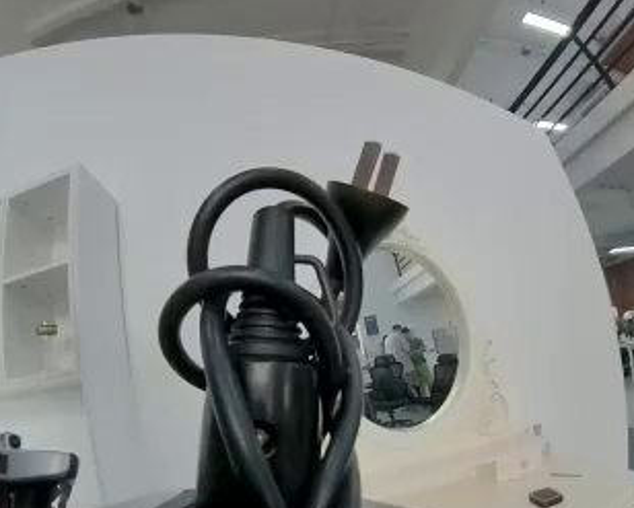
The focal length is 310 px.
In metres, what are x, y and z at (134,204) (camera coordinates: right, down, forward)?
(-0.628, -0.205, 1.011)

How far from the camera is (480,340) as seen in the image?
37.69 inches

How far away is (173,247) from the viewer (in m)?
0.970

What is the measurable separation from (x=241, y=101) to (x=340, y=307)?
1304mm

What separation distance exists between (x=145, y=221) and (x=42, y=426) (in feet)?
2.705

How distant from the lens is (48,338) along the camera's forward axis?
730mm

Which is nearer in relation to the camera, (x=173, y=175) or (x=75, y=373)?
(x=75, y=373)

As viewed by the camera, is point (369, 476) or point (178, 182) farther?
point (178, 182)

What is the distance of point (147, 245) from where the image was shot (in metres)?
0.972

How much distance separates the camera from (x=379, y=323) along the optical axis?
99.5cm

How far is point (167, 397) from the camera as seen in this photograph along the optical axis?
789mm

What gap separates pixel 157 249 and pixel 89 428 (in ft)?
2.012

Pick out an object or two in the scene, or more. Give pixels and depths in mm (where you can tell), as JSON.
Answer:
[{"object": "handle", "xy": [264, 381], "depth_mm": 84}, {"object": "plug", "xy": [369, 190]}]

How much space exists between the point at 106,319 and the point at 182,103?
2.992ft

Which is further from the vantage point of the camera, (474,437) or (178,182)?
(178,182)

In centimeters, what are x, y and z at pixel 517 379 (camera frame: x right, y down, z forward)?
(68.7, 37.0, 92.9)

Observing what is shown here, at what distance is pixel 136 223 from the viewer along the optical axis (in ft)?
3.269

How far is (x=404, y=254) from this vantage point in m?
1.066
